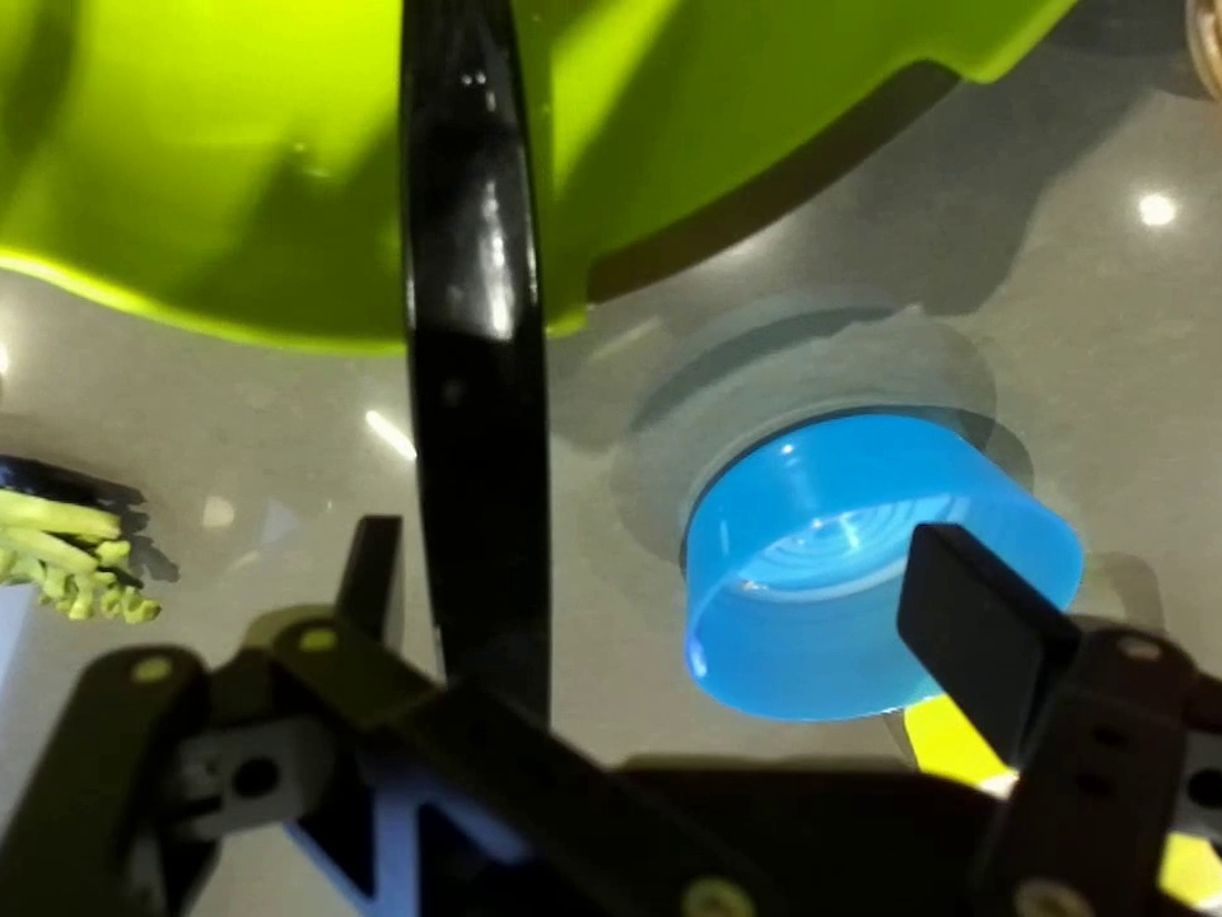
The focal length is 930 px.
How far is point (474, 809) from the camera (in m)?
0.082
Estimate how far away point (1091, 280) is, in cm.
26.3
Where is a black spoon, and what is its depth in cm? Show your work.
Location: (481, 383)
Opposite edges: (410, 367), (545, 359)
Size in pixels = sqrt((545 - 410)^2 + (367 - 359)^2) = 135 px
True size: about 1.8 cm
Depth = focal length * true size / size in pixels = 930 * 1.8 / 135 = 12.4 cm
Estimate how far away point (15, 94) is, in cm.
14.9
